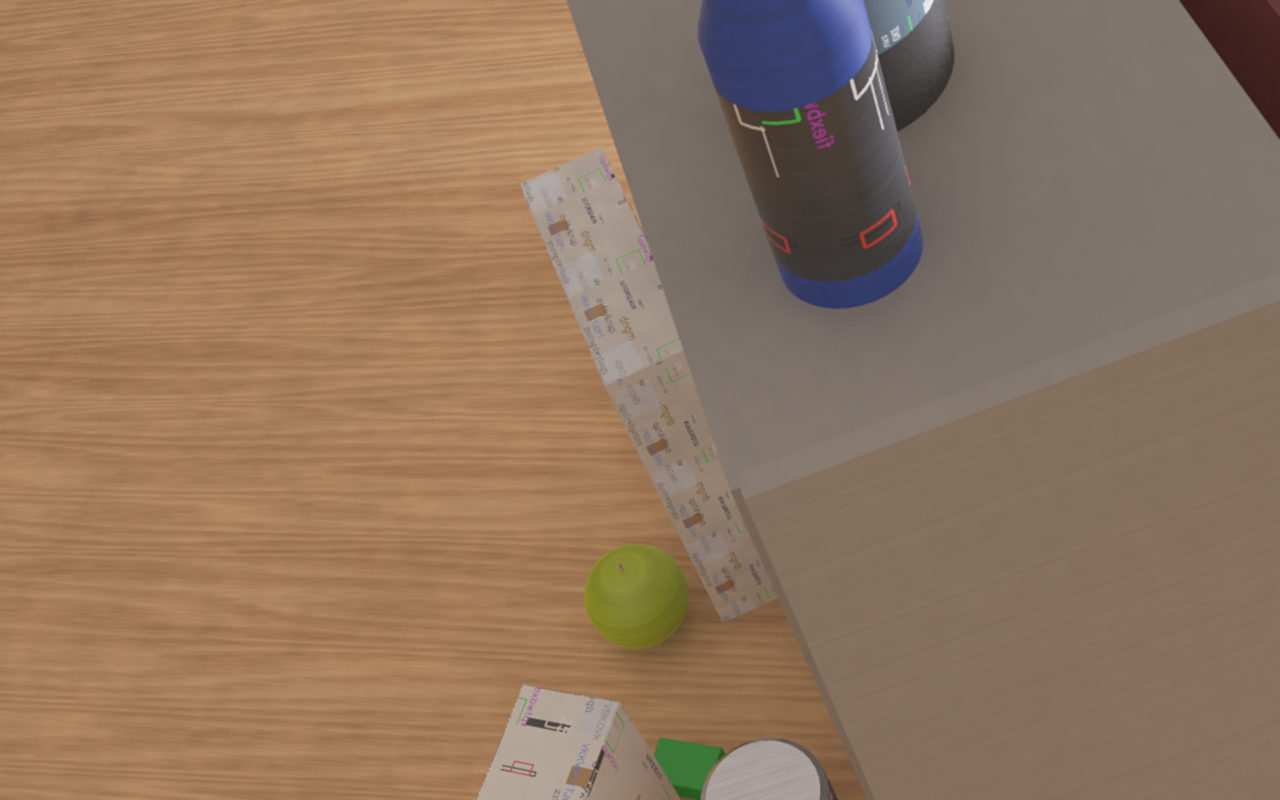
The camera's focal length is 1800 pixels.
point 681,725/point 802,778 closer to camera = point 802,778
point 192,126/the box at 646,369 closer to camera = the box at 646,369
the block at 687,764/point 990,362 closer to camera = point 990,362
point 1005,593/point 625,491 closer to camera = point 1005,593
point 1254,509 camera range = 67.9 cm
